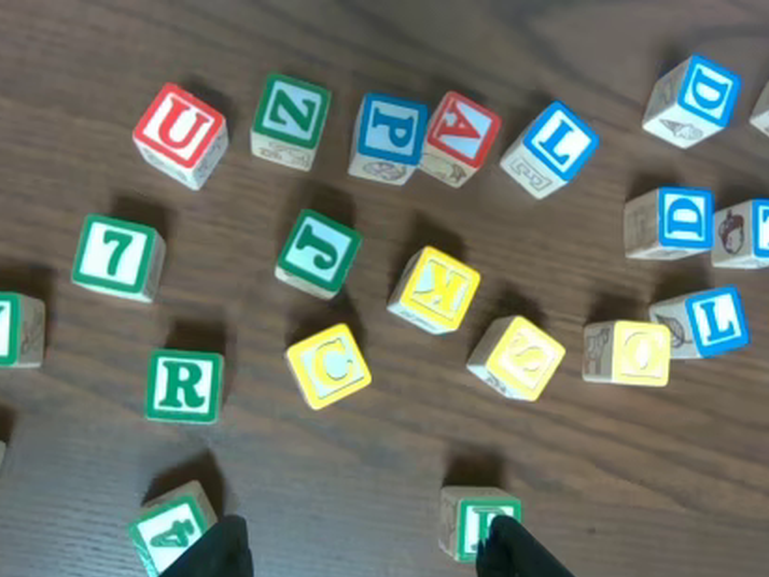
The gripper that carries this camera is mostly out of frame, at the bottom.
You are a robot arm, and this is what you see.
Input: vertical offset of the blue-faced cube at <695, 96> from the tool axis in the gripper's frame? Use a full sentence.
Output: The TCP, moving up or down in the gripper's own frame to center on the blue-faced cube at <695, 96>, needs to go 47 mm up.
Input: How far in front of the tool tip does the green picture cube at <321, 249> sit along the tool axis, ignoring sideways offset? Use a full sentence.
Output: The gripper's remaining advance to be level with the green picture cube at <321, 249> is 188 mm.
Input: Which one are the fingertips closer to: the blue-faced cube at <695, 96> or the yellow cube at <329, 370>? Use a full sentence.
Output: Between the blue-faced cube at <695, 96> and the yellow cube at <329, 370>, the end effector is closest to the yellow cube.
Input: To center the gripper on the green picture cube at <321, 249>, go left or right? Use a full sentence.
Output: In this image, the green picture cube at <321, 249> sits on the gripper's left.
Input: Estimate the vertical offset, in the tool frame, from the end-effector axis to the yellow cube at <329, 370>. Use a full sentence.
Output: In the gripper frame, the vertical correction needed to align with the yellow cube at <329, 370> is 59 mm down.
